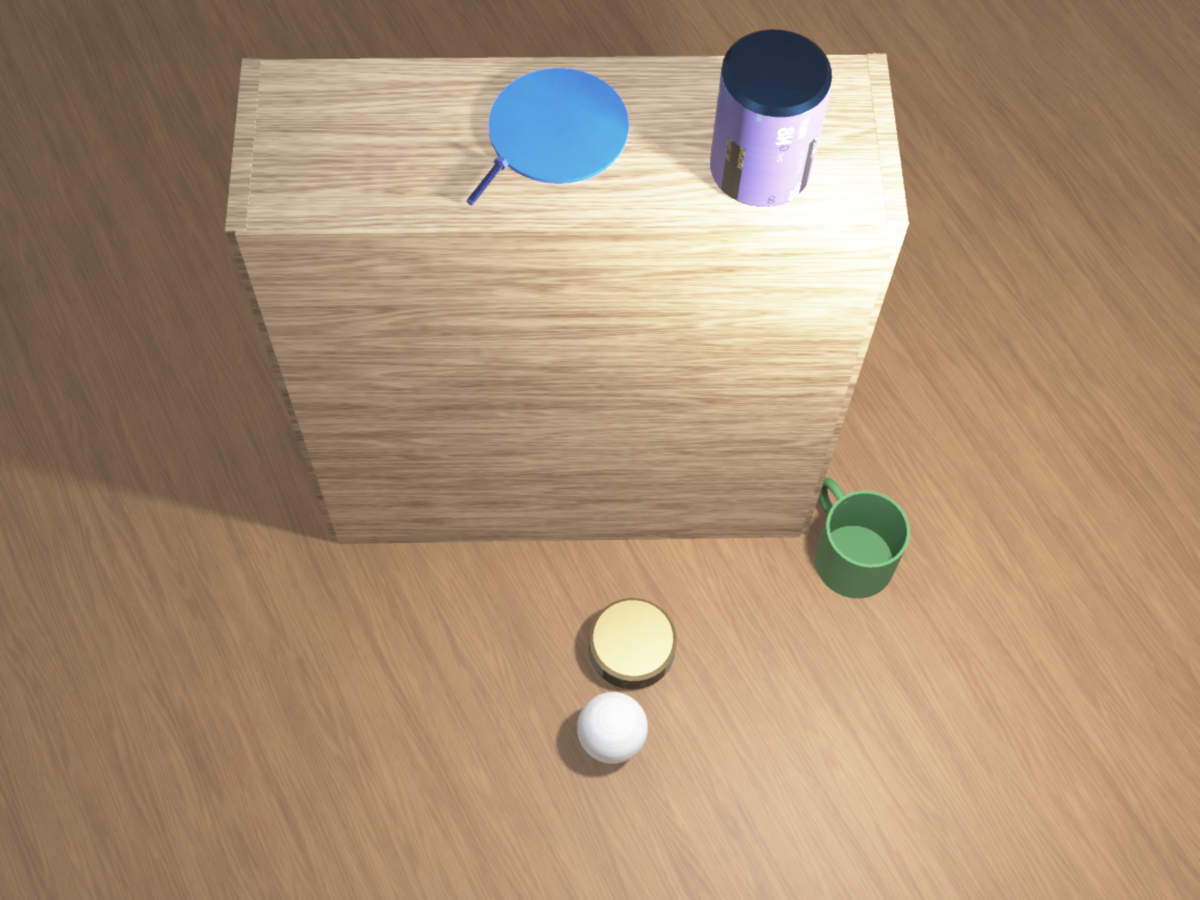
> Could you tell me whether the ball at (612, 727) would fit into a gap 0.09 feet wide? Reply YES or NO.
NO
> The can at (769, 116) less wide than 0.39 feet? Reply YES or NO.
YES
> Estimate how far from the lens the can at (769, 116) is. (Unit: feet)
3
